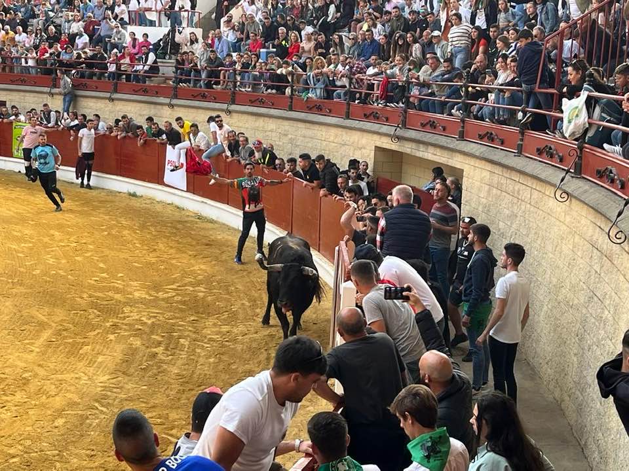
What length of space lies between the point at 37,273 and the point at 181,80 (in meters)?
12.4

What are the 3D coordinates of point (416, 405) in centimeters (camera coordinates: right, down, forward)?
(48, 80, 401)

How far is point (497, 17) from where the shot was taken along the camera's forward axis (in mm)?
17062

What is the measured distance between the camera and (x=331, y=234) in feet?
46.8

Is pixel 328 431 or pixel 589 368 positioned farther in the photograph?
pixel 589 368

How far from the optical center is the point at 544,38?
1266 centimetres

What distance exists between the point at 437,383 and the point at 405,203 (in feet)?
13.1

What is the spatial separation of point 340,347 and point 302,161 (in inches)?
403

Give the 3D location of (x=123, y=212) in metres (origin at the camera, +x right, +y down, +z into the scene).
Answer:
(-4.30, -0.52, 19.30)

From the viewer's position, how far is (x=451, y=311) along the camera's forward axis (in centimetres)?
973

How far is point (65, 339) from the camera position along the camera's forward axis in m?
10.6

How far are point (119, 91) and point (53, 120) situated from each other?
219cm

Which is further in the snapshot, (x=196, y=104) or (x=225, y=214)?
(x=196, y=104)

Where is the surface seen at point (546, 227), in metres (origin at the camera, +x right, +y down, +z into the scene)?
(2.52, -0.09, 9.34)

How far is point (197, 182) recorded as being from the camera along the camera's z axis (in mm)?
19922

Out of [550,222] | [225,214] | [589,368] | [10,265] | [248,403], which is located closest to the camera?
[248,403]

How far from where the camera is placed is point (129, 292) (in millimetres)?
13023

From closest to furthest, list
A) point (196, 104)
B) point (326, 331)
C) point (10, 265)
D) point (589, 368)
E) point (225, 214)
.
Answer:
point (589, 368) < point (326, 331) < point (10, 265) < point (225, 214) < point (196, 104)

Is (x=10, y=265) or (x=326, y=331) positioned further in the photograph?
(x=10, y=265)

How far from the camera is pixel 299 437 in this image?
810 cm

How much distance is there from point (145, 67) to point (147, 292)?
14334 millimetres

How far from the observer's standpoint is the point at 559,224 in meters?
8.91

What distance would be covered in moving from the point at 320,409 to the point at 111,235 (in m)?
9.11
